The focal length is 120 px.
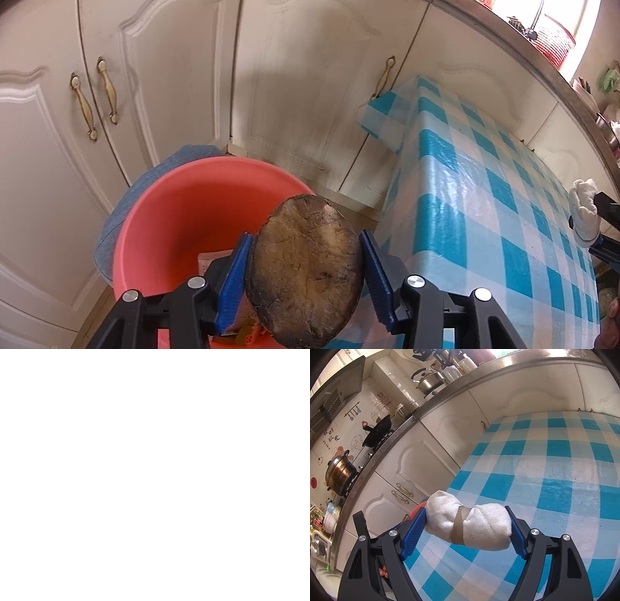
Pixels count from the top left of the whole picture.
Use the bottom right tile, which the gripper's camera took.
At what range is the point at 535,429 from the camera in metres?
0.261

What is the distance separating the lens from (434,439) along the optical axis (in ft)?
2.477

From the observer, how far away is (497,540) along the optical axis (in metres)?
0.081

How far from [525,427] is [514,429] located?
0.118 ft

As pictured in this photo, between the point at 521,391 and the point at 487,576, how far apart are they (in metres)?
0.467

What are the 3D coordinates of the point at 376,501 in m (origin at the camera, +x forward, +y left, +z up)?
(0.516, 0.495, -0.130)

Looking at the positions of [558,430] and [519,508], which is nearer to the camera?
[519,508]

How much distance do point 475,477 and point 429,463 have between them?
553mm

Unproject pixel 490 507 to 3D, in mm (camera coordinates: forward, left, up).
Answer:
(101, -22, -26)

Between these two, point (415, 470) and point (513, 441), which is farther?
point (415, 470)

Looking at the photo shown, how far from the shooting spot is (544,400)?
258 mm

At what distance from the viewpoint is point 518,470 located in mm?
217

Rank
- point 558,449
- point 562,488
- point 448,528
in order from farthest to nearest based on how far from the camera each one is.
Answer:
point 558,449
point 562,488
point 448,528

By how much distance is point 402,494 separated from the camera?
0.634 meters

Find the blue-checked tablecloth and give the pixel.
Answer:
(552,469)

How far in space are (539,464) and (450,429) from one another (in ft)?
1.750

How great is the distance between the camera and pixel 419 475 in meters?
0.711

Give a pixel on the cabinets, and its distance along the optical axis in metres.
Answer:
[418,463], 0.696 metres

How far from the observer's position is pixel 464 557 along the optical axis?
160mm
